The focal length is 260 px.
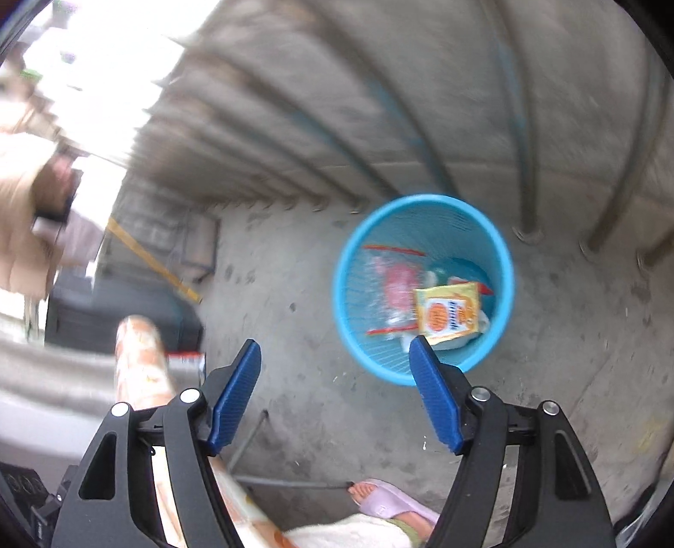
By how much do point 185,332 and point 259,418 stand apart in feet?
1.982

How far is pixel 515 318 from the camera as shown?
0.404 m

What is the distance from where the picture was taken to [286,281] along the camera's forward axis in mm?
825

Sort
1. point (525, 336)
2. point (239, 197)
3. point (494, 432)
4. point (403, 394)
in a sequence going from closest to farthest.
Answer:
point (494, 432), point (525, 336), point (403, 394), point (239, 197)

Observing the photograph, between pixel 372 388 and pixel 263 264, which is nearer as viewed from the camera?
pixel 372 388

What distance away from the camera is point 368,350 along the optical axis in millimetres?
356

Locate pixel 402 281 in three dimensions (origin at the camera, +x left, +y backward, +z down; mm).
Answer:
(-107, -421, 11)

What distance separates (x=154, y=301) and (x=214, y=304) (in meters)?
0.321

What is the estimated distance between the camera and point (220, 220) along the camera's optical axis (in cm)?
129.7

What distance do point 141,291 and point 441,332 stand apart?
1.302m

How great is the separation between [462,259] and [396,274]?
0.126 m

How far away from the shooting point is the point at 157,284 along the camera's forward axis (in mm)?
1387

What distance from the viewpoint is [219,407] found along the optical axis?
0.068 metres

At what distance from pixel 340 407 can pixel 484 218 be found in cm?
53.4

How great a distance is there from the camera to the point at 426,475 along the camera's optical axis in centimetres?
41.6

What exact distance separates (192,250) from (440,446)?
48.69 inches

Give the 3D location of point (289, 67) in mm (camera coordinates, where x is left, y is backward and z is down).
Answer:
(67, -284, -292)

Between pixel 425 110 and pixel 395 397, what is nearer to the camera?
pixel 425 110

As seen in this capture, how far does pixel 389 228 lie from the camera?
15.81 inches

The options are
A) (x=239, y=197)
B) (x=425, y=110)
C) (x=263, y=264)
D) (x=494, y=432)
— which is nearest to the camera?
(x=494, y=432)

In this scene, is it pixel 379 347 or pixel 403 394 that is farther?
pixel 403 394

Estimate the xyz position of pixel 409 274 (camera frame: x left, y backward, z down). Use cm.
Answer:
(-12.0, -42.7, 0.0)

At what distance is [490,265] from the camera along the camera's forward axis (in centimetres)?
33.2
